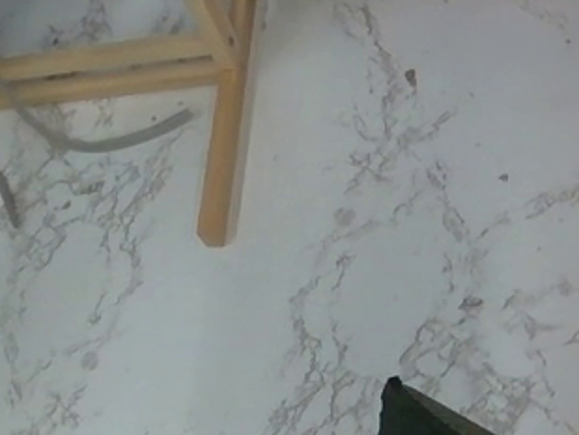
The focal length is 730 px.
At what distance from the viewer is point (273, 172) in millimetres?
509

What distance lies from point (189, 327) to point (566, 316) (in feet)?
0.73

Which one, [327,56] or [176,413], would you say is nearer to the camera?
[176,413]

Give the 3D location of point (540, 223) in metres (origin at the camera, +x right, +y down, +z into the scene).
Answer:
(0.144, 0.005, 0.451)

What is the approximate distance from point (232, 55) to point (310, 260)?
0.15 metres

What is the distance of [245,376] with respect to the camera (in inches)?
17.75

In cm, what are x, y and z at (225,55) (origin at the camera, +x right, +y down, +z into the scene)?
(-4.5, -11.0, 51.1)

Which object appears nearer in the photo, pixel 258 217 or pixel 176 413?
pixel 176 413

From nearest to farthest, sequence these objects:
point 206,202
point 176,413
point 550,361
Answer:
point 550,361
point 176,413
point 206,202

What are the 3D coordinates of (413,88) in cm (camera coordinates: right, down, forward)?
(8.0, -8.3, 51.1)

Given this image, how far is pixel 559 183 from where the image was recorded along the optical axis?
0.46m

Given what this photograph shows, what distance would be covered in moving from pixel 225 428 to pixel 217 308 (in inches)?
3.11

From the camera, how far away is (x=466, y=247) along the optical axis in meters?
0.46

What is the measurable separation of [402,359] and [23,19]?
0.45 metres

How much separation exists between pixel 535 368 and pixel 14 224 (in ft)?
1.24

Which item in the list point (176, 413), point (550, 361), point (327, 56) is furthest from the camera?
point (327, 56)

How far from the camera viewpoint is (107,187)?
53.9 cm

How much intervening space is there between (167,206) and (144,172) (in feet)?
0.12

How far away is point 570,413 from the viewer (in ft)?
1.32

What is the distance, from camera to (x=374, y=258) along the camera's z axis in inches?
18.32

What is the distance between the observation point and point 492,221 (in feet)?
1.51

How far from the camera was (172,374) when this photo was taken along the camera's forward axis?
463 millimetres

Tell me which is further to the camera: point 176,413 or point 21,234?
point 21,234
